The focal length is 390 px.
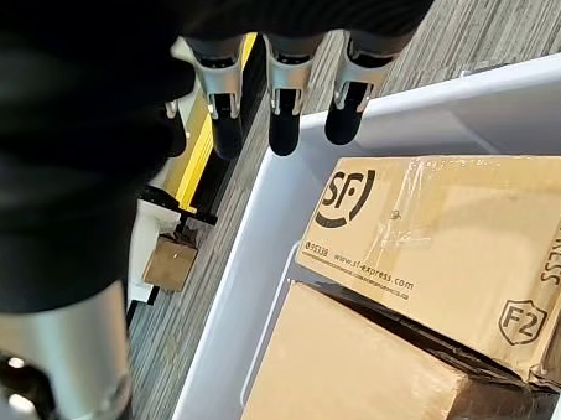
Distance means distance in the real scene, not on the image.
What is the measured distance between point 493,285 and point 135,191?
0.23m

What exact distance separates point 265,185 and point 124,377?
346mm

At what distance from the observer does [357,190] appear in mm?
346

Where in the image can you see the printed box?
(460, 238)

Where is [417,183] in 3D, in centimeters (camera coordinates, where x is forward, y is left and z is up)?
(29.5, -10.0, 1.9)

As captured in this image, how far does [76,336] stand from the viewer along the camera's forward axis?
2.51 inches

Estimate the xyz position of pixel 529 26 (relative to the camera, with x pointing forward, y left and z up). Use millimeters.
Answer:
(659, -395, 292)

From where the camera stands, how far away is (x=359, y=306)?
0.33 metres

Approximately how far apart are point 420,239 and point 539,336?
0.09 m

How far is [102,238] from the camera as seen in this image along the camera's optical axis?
59mm

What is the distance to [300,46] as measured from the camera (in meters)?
0.13

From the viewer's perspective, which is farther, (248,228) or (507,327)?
(248,228)

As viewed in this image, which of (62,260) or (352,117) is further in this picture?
(352,117)

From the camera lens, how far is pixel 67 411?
0.07 meters

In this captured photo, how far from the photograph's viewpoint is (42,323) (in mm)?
60

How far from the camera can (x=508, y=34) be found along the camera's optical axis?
2.241ft

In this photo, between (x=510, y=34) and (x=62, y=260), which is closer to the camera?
(x=62, y=260)
